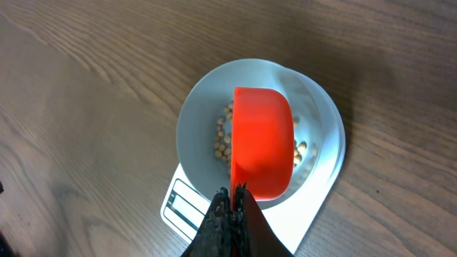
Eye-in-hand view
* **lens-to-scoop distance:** 11 cm
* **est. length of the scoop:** 6 cm
